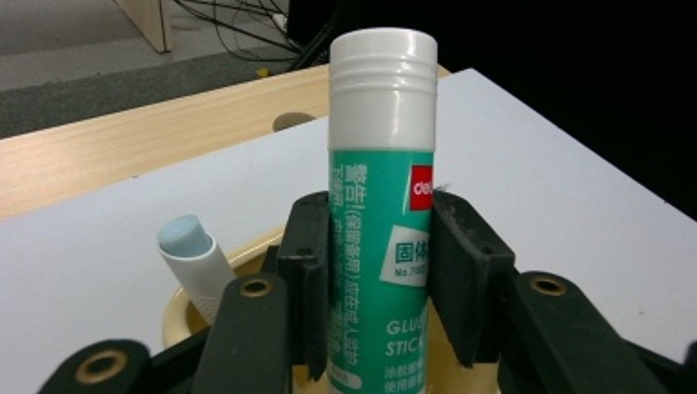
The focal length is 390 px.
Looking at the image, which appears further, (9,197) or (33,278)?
(9,197)

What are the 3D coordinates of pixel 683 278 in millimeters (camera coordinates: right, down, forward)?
(268, 65, 316)

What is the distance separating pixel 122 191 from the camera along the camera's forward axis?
0.840 feet

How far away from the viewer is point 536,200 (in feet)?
1.13

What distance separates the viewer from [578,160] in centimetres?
39.9

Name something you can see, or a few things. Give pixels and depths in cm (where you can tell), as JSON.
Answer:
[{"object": "cup", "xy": [184, 316]}, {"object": "pale blue cap", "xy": [184, 235], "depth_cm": 9.4}]

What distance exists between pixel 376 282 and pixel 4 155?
32.2cm

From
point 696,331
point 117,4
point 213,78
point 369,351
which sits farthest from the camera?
point 117,4

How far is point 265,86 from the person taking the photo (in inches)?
15.86

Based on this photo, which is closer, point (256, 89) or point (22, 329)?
point (22, 329)

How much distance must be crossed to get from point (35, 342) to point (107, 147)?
162mm

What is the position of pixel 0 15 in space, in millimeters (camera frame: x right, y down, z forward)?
(-1330, -696, 1472)

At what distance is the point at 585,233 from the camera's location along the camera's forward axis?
0.33m

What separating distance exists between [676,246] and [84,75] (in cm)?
165.6

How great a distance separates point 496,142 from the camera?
39.0 centimetres

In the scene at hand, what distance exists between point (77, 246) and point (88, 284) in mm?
28

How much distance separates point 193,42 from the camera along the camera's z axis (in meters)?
1.66

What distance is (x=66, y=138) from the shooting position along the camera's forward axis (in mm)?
299
